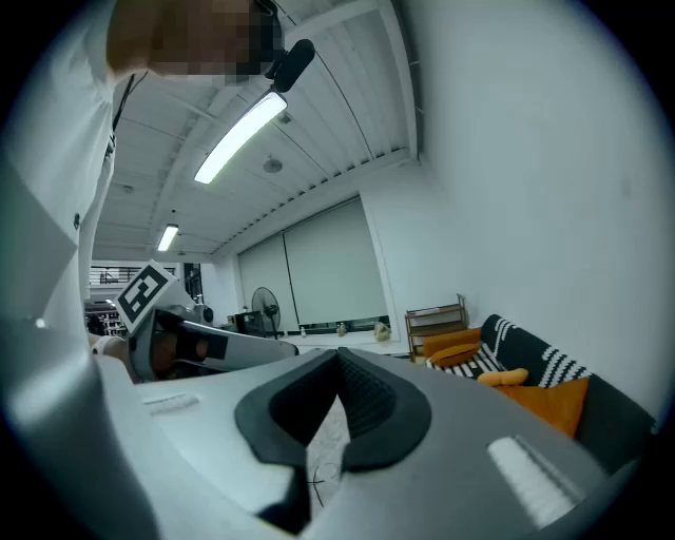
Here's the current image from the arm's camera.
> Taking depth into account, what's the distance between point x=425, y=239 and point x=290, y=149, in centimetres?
~202.5 centimetres
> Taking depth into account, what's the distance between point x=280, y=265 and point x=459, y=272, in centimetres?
~308.3 centimetres
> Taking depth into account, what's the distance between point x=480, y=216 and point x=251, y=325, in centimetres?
~365.2 centimetres
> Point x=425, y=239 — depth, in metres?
~1.871 metres
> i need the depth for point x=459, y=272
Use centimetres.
~167.0 centimetres
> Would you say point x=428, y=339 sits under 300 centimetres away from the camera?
yep
